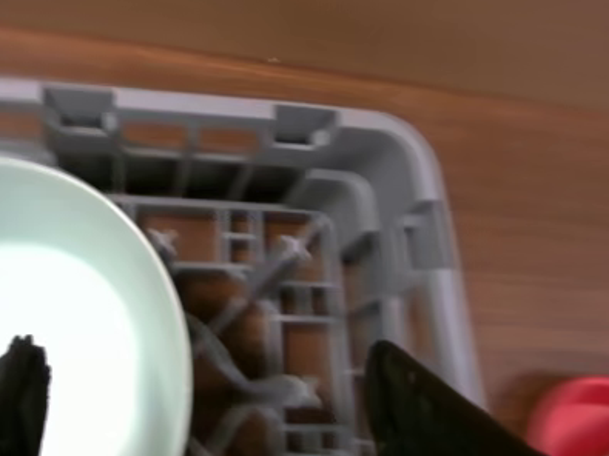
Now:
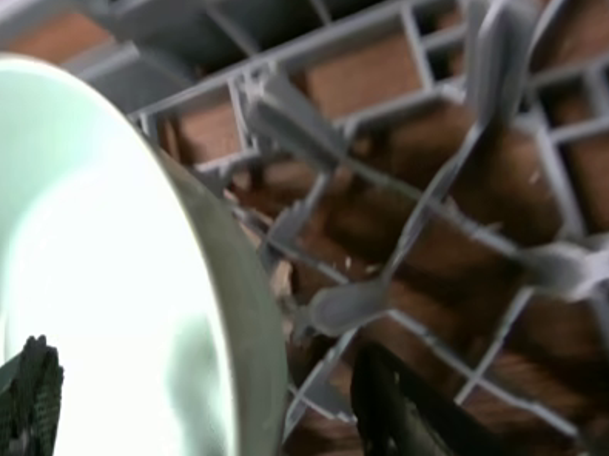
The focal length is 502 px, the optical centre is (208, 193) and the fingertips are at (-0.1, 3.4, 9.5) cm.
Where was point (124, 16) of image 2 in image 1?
[67, 137]
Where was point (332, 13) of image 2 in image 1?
[185, 193]
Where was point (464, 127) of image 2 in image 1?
[230, 294]
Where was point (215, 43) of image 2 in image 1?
[92, 172]
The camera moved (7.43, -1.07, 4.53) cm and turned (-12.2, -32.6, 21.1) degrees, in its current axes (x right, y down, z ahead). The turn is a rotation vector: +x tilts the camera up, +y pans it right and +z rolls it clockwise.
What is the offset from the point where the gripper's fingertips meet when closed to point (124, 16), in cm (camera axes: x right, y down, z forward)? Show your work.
Match in image 1: (67, 137)
Lens distortion: small
Without the rotation = (67, 137) rotated by (12.2, 32.6, -21.1) degrees = (323, 28)
Disparity in x = 323 - 124 = 199 px
Pixels from centre = 323 - 208 = 115 px
Depth = (focal length · move right - pixels from centre · move ahead) / disparity = (502 · 7.43 - 115 · 4.53) / 199 = (3729.86 - 520.95) / 199 = 3208.91 / 199 = 16.1 cm
Right of the camera = (x - centre x) · depth / focal length = (124 - 208) · 16.1 / 502 = -2.7 cm
Down from the camera = (y - centre y) · depth / focal length = (16 - 193) · 16.1 / 502 = -5.7 cm
Offset = (right, down, depth) - fingertips = (-2.7, -5.7, 16.1) - (-0.1, 3.4, 9.5) = (-2.6, -9.1, 6.6) cm
If I closed now, would that point be between the fingertips? no
